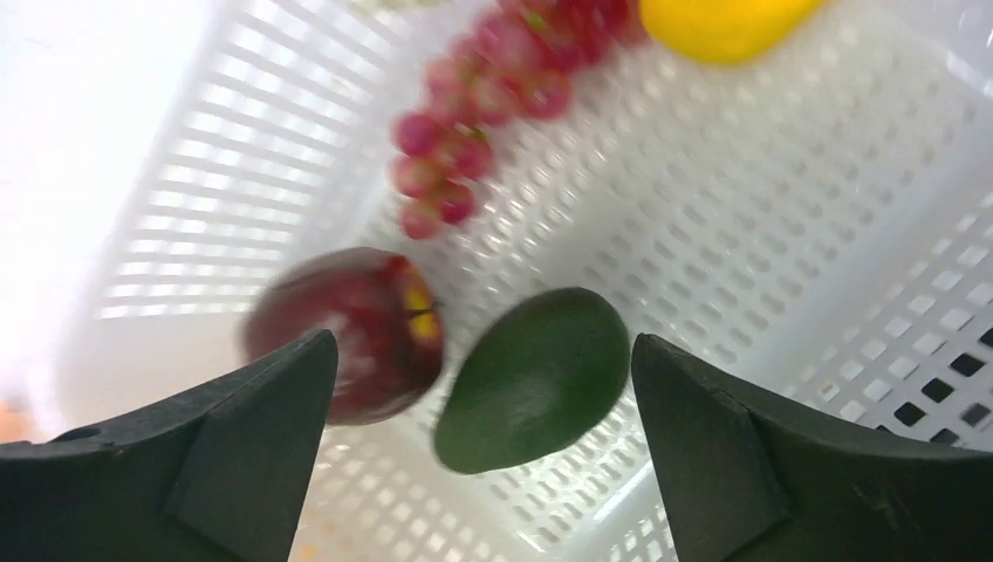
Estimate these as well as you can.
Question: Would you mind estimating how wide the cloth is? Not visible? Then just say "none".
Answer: none

